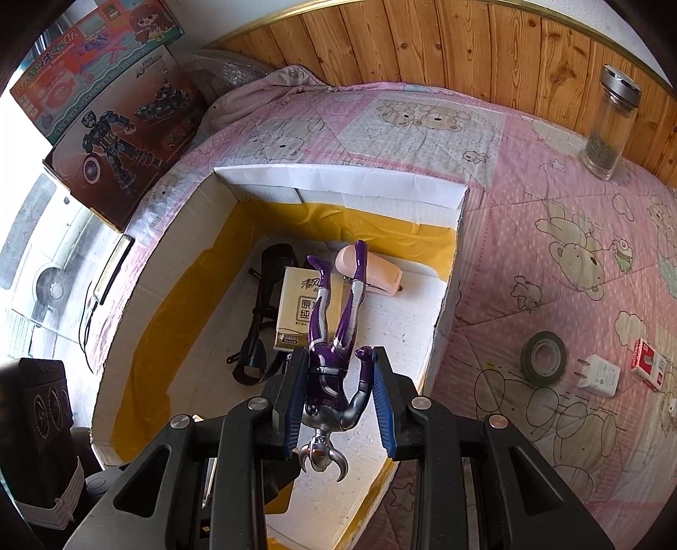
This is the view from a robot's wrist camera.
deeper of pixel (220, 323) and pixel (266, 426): Pixel (220, 323)
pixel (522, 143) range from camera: 11 inches
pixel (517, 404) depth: 7 inches
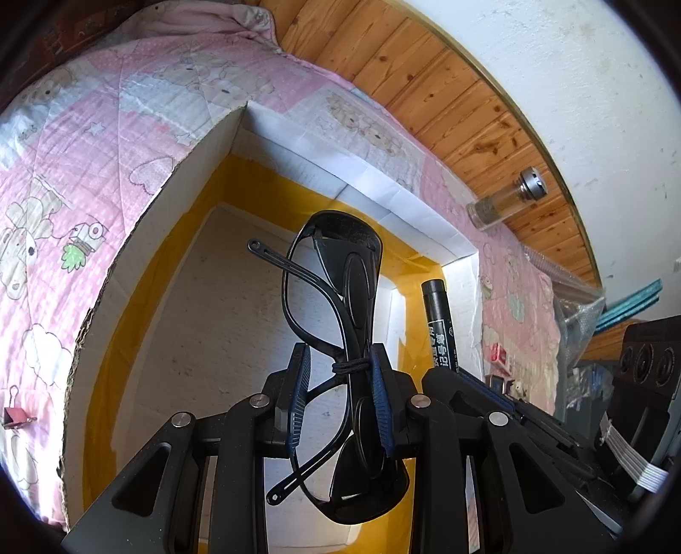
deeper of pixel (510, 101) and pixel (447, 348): Pixel (510, 101)
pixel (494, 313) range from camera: 17 inches
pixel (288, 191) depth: 8 inches
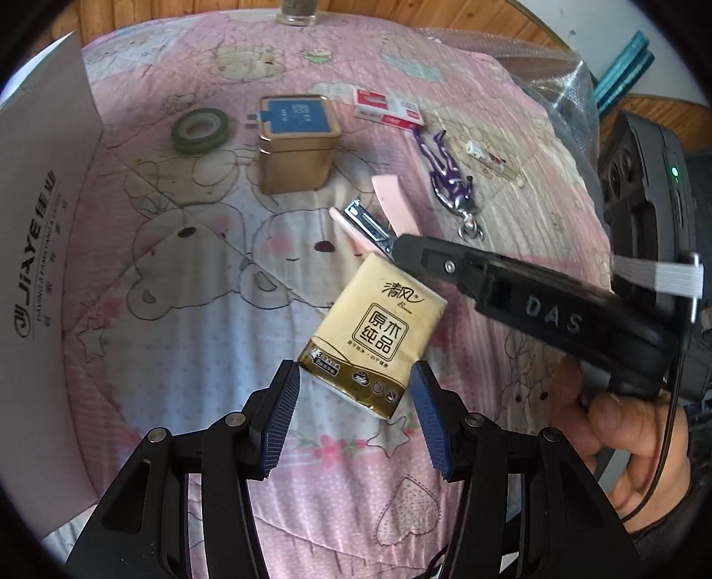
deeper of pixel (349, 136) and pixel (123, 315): Pixel (349, 136)
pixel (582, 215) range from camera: 13 inches
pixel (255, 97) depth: 8 inches
